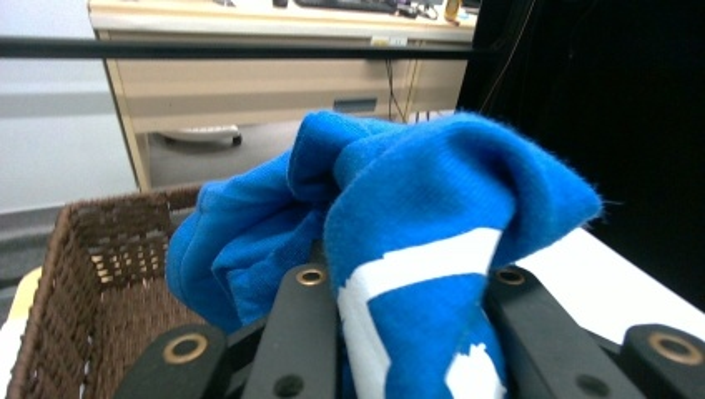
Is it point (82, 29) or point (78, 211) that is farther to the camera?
point (82, 29)

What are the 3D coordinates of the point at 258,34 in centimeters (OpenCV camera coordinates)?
(-31.3, -55.8, 121.4)

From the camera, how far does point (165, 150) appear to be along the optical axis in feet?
5.670

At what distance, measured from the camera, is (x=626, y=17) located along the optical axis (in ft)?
3.896

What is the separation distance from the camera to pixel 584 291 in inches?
19.42

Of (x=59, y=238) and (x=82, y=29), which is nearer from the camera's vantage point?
(x=59, y=238)

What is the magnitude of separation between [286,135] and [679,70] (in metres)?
1.635

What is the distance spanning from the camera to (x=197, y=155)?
1.731 metres

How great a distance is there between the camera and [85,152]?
1230 mm

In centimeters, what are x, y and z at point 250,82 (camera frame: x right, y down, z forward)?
(-37.7, -43.6, 134.3)

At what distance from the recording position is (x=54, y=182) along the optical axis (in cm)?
124.6

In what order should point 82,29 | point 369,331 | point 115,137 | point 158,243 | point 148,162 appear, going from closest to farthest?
point 369,331 < point 158,243 < point 82,29 < point 115,137 < point 148,162

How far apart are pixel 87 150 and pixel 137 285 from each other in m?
1.090

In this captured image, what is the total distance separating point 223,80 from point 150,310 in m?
1.098

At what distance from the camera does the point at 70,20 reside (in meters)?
0.999

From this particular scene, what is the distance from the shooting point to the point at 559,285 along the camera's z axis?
0.497 meters

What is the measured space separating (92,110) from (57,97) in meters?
0.093

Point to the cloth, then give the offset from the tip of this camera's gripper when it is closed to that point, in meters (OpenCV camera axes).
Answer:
(399, 250), offset (-0.002, 0.002, -0.049)
